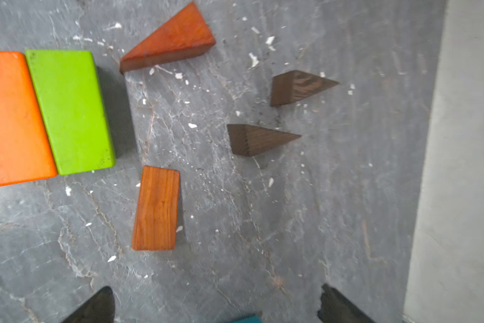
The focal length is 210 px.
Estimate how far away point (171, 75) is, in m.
0.159
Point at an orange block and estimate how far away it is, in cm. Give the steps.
Location: (156, 207)
Endpoints: (136, 207), (177, 210)
Apparent size = sqrt((177 - 136)**2 + (210 - 207)**2) = 41 px
True size ~ 2.9 cm
Depth = focal length * true size / apparent size = 210 * 2.9 / 41 = 14.9 cm
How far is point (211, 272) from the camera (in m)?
0.210
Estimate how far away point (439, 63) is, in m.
0.345
